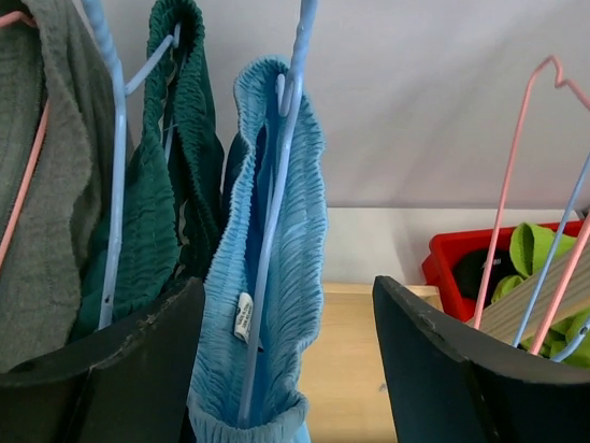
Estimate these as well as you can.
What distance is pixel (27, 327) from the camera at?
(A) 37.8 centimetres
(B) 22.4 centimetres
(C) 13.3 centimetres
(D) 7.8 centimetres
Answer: B
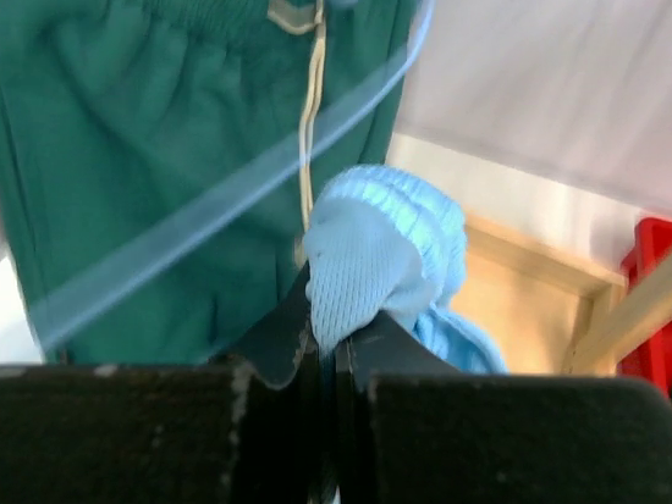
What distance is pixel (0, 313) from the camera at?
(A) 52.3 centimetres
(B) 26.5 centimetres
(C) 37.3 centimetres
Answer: A
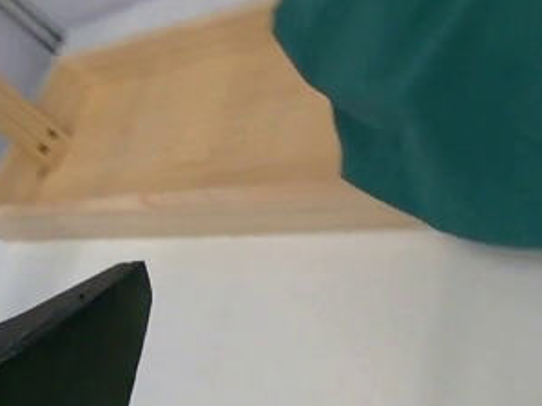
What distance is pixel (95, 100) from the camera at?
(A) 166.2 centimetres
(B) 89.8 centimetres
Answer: B
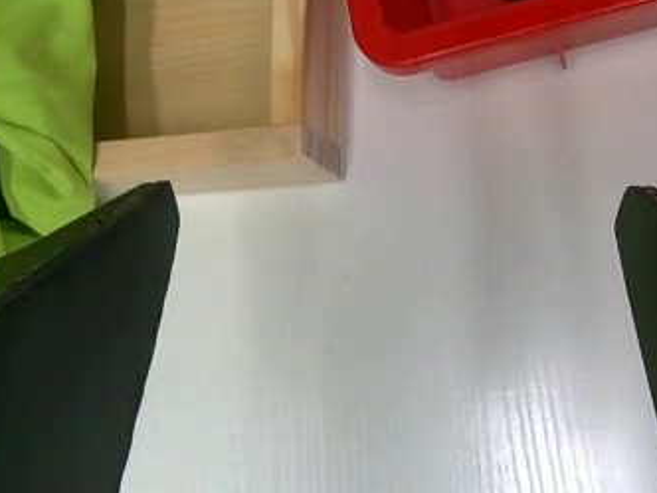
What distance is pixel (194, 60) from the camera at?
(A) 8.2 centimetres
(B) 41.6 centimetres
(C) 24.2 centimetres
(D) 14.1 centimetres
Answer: B
